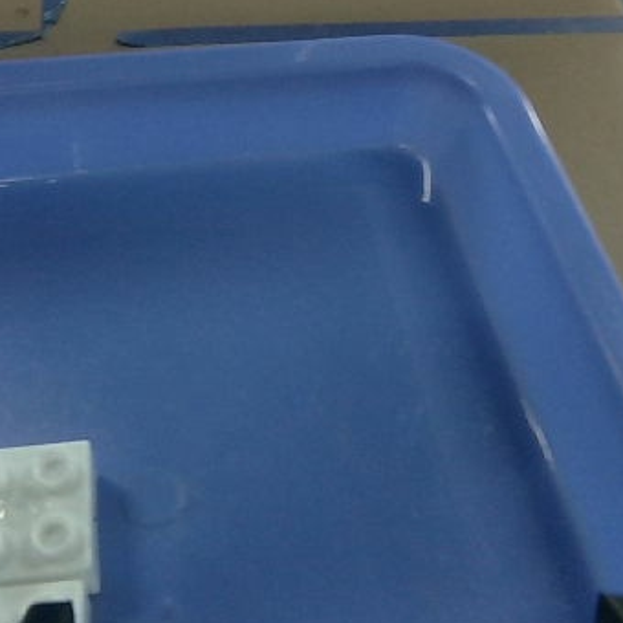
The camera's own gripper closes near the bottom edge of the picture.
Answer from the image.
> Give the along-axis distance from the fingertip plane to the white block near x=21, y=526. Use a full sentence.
The along-axis distance from the fingertips to the white block near x=21, y=526 works out to 36 mm.
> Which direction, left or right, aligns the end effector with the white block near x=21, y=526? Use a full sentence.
In the photo, the white block near x=21, y=526 is found to the left of the gripper.
